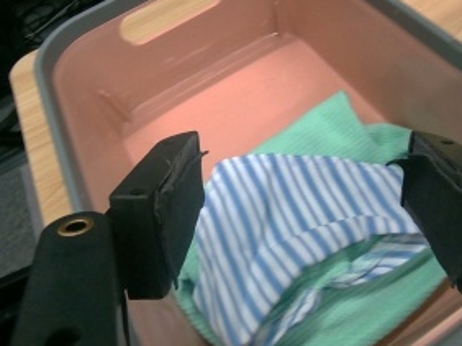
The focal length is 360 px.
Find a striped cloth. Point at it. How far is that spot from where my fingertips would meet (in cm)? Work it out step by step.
Where the fingertips would meet: pixel (308, 186), depth ≈ 11.4 cm
Striped cloth: pixel (294, 207), depth ≈ 21.2 cm
Forward = object depth - fingertip depth = 21.2 - 11.4 = 9.8 cm
Right of the fingertips ≈ 0.0 cm
Down from the fingertips ≈ 1.9 cm
Distance = sqrt(forward^2 + right^2 + down^2) = sqrt(9.8^2 + 0.0^2 + 1.9^2) = 10.0 cm
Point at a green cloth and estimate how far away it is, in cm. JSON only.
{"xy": [359, 314], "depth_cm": 19.0}
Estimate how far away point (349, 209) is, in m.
0.21
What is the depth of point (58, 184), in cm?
28.1
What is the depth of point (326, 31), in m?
0.27
